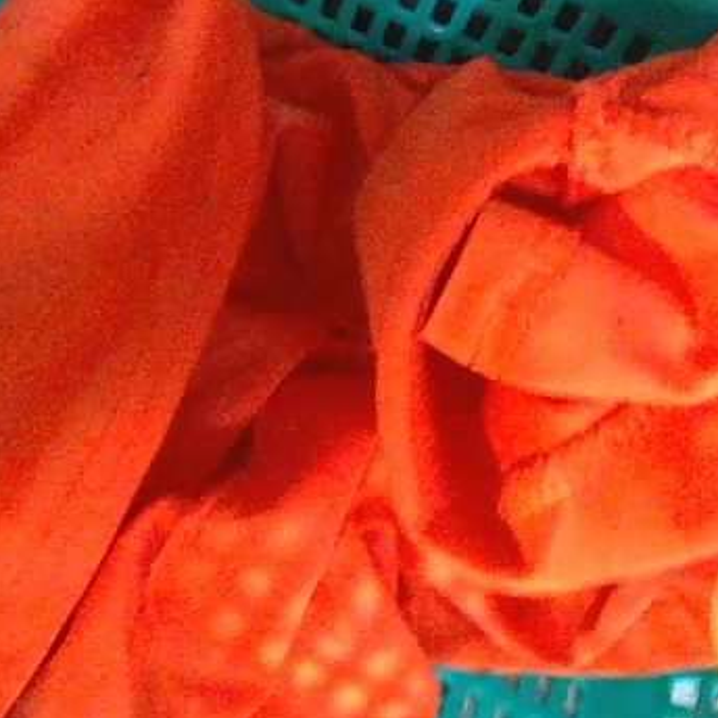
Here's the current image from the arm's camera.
* **fingertips to the orange cloth @ (249, 370) (inches):** 4.6
